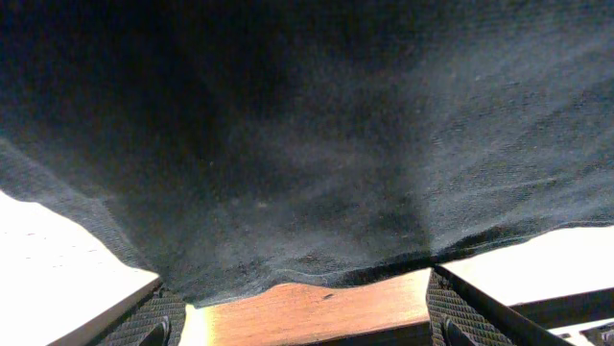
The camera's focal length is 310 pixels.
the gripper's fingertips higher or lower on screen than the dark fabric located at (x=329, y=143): lower
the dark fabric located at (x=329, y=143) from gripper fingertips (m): 0.055
